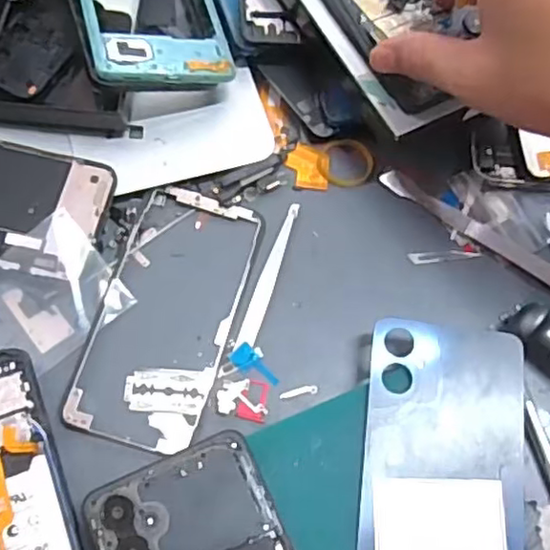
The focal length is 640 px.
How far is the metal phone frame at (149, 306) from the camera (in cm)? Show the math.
Endpoints: (209, 198), (120, 445)
True span ≈ 13.6 cm
Apparent span = sqrt((209 - 120)^2 + (445 - 198)^2) = 263 px
Distance from the camera = focal length * true span / apparent span = 640 * 13.6 / 263 = 33.1 cm
